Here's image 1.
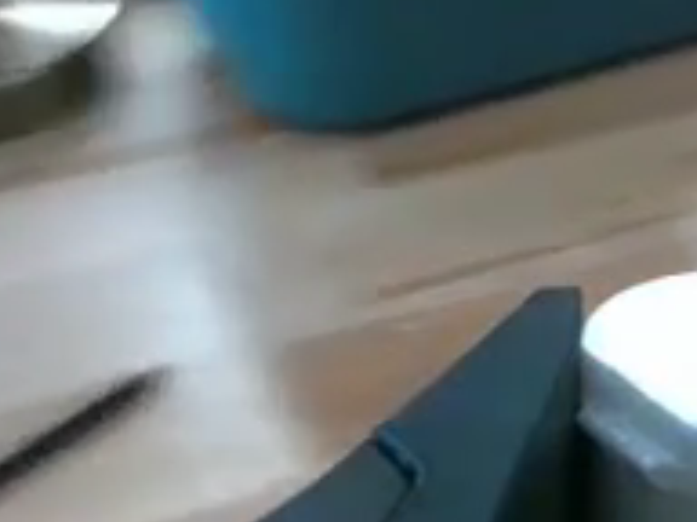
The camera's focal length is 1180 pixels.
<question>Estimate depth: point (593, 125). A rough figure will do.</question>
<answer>About 324 mm.</answer>
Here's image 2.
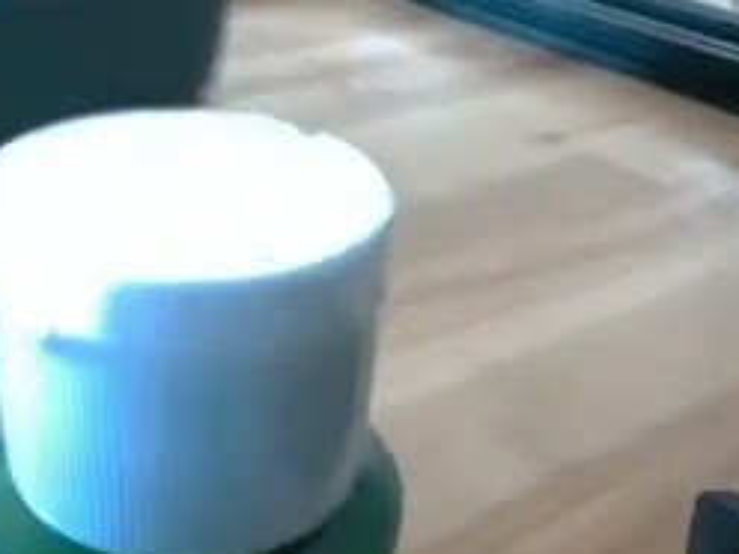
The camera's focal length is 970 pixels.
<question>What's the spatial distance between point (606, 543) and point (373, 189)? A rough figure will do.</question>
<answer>About 143 mm.</answer>
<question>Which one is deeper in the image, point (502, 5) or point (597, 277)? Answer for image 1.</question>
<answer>Point (502, 5).</answer>
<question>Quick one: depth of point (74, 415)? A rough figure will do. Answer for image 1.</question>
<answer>About 247 mm.</answer>
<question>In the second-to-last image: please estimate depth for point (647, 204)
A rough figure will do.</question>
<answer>About 290 mm.</answer>
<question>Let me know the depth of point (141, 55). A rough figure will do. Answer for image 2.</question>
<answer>About 325 mm.</answer>
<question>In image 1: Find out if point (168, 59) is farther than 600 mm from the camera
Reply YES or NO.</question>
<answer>NO.</answer>
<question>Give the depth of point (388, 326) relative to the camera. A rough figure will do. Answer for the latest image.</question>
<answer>About 251 mm.</answer>
